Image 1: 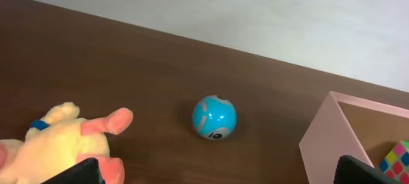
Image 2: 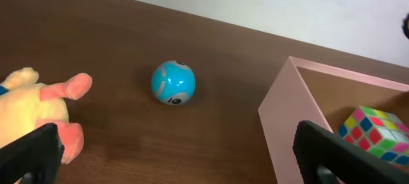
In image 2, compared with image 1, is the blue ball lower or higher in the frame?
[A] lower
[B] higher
B
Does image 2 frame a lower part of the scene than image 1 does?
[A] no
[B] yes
B
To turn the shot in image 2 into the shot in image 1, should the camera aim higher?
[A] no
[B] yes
B
